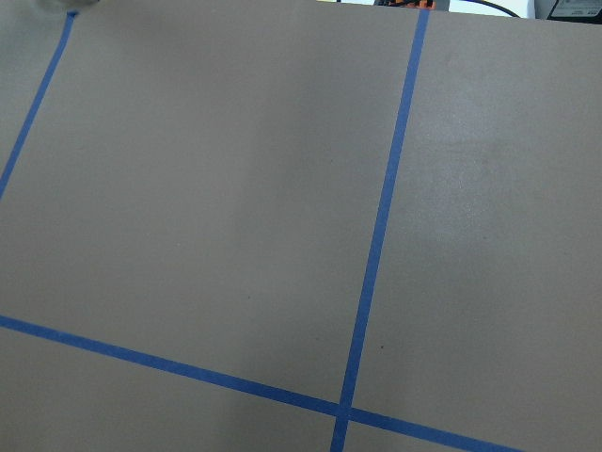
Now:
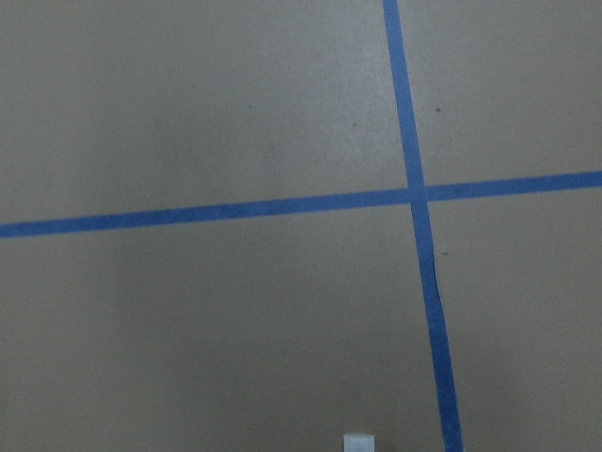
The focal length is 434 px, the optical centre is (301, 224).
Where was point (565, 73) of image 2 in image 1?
[490, 350]
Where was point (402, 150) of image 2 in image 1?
[344, 372]
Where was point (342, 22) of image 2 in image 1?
[335, 250]
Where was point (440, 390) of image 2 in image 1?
out of view
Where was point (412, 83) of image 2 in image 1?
[369, 319]
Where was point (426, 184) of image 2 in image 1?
[352, 405]
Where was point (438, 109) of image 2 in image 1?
[382, 348]
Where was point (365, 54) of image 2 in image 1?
[343, 283]
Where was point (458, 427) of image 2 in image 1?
out of view
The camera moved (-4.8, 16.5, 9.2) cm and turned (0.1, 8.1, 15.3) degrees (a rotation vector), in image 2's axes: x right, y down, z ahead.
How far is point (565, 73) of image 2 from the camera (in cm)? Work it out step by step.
Match in image 1: (490, 350)
Lens distortion: small
Without the rotation = (490, 350) rotated by (-0.1, -8.1, -15.3) degrees = (446, 300)
Parallax in y = 300 - 73 = 227 px
Pixels from centre = 300 - 224 = 76 px
Depth = (focal length · move down - pixels from centre · move ahead) / parallax = (434 · 16.5 - 76 · 9.2) / 227 = (7161 - 699.2) / 227 = 6461.8 / 227 = 28.5 cm
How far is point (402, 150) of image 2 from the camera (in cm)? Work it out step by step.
Match in image 1: (344, 372)
Lens distortion: small
Without the rotation = (344, 372) rotated by (-0.1, -8.1, -15.3) degrees = (320, 363)
Parallax in y = 363 - 150 = 213 px
Pixels from centre = 363 - 224 = 139 px
Depth = (focal length · move down - pixels from centre · move ahead) / parallax = (434 · 16.5 - 139 · 9.2) / 213 = (7161 - 1278.8) / 213 = 5882.2 / 213 = 27.6 cm
